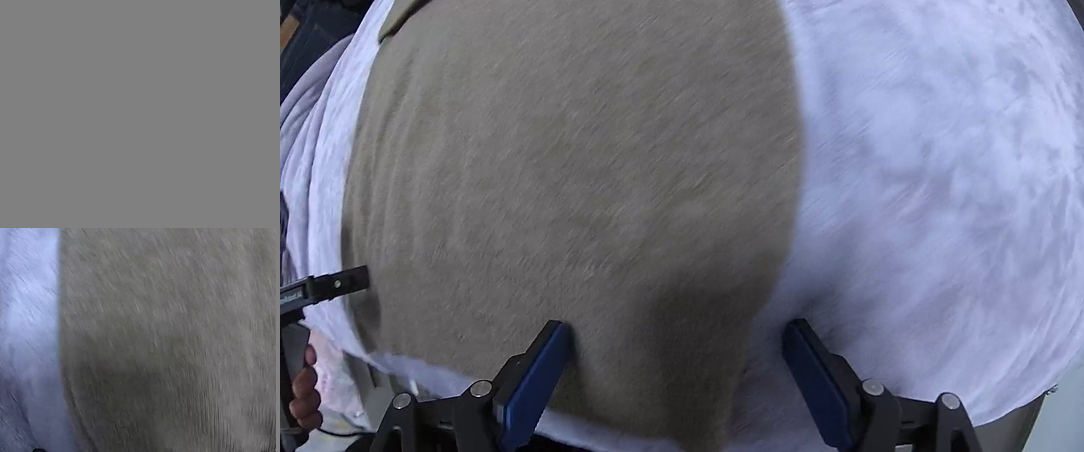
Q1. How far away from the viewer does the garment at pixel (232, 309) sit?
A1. 124 mm.

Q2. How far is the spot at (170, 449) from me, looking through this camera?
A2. 114 mm.

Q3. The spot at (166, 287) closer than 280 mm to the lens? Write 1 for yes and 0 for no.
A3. 1

